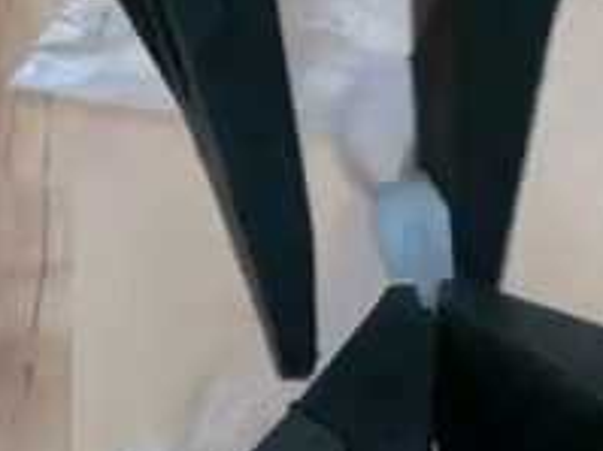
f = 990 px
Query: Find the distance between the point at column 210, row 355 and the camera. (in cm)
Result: 29.9 cm
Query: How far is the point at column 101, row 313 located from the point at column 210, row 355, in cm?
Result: 3.9 cm
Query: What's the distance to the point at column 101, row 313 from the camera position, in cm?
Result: 31.1 cm
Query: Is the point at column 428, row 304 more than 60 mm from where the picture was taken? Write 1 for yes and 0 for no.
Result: 1
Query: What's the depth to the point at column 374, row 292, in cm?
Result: 31.0 cm
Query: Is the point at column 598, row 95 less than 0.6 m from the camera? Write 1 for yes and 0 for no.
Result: 1
